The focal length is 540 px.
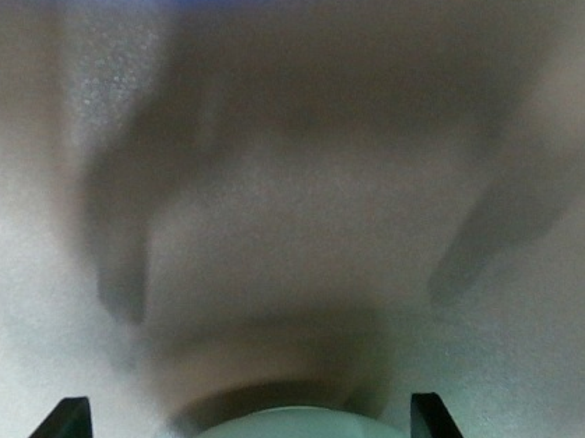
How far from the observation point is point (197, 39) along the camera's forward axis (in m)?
0.10

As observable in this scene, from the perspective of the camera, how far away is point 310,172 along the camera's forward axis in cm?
12.7

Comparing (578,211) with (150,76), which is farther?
(578,211)

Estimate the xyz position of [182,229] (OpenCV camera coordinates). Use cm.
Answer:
(-2.8, 0.3, 13.7)

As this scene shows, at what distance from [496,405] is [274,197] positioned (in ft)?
0.46

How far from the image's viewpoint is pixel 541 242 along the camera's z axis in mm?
150

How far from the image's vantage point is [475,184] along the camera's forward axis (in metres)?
0.13

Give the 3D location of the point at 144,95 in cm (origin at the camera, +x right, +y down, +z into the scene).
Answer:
(-3.0, -2.5, 11.0)

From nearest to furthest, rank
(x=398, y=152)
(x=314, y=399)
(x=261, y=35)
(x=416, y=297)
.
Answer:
(x=261, y=35), (x=398, y=152), (x=416, y=297), (x=314, y=399)

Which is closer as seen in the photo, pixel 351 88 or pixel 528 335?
pixel 351 88

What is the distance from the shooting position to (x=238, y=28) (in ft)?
0.33

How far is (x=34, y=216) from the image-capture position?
131 millimetres

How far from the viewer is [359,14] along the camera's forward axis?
101mm

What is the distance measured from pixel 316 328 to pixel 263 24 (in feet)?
0.33

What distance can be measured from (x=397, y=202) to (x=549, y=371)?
0.11 meters

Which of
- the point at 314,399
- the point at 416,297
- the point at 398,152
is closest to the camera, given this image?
the point at 398,152

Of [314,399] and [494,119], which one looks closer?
[494,119]

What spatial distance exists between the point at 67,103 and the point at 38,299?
0.07 meters

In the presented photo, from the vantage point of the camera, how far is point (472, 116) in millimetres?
119

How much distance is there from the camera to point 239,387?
0.19 m

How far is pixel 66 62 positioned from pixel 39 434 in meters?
0.09

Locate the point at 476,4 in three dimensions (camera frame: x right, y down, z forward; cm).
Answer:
(3.5, -4.1, 10.1)

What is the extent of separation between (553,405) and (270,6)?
7.72 inches
